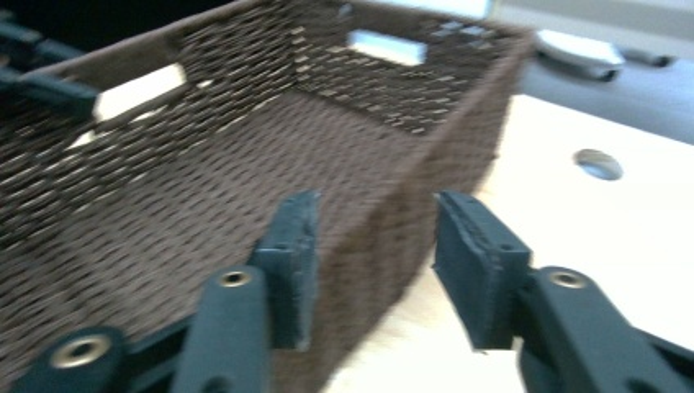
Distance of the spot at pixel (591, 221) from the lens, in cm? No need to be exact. About 30cm
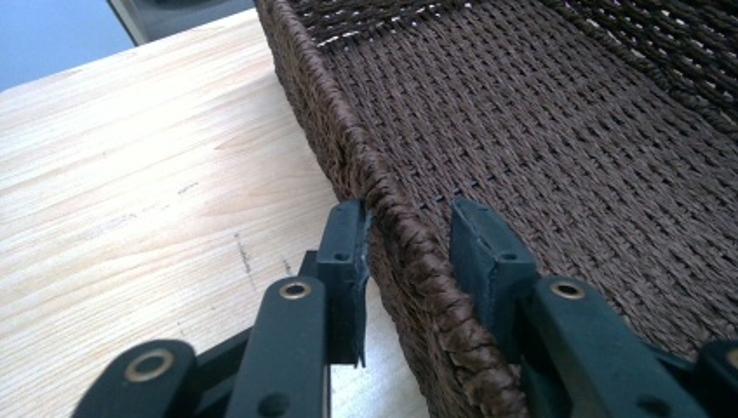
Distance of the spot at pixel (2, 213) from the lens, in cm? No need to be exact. About 26cm
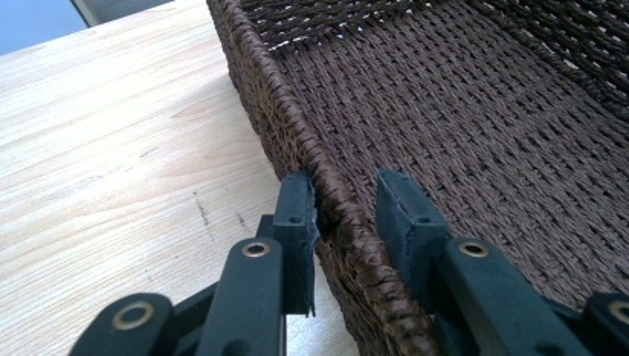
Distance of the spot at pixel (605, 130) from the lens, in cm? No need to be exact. About 24cm
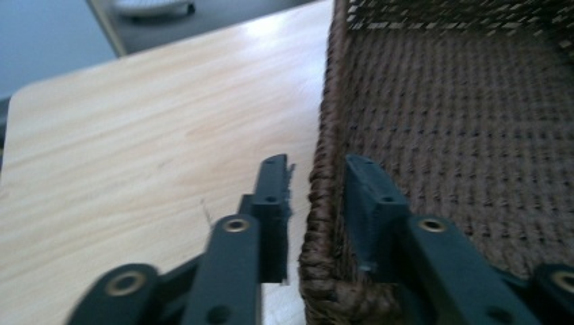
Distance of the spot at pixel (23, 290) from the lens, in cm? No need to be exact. About 20cm
